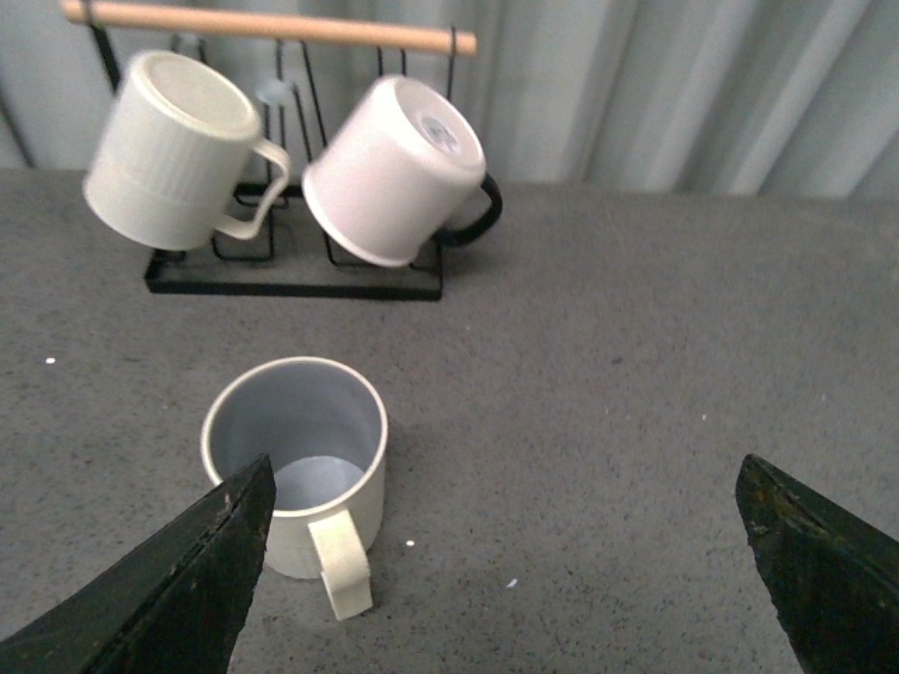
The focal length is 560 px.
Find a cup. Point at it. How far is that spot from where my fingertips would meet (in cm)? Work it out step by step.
Where the fingertips would meet: pixel (494, 469), depth: about 10.0 cm
Cup: pixel (183, 134), depth: about 31.2 cm
Ahead = object depth - fingertip depth = 31.2 - 10.0 = 21.2 cm
Right of the fingertips: about -15.8 cm
Down from the fingertips: about -14.1 cm
Straight-line distance = sqrt(ahead^2 + right^2 + down^2) = sqrt(21.2^2 + (-15.8)^2 + (-14.1)^2) = 30.0 cm
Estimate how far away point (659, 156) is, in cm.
57.8
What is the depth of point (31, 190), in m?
0.49
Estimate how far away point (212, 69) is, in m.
0.35
